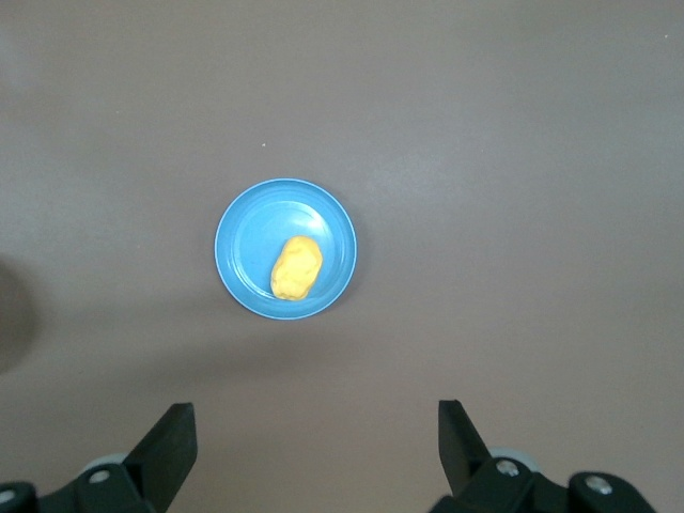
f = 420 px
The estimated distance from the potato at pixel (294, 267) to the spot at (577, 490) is 18.8 inches.
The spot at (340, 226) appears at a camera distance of 23.3 inches.
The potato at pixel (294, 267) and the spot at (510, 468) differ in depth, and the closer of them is the spot at (510, 468).
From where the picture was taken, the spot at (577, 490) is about 3.7 inches away.
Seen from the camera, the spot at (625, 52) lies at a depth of 23.3 inches.
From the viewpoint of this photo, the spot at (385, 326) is 24.2 inches away.
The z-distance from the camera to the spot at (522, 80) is 23.3 inches.
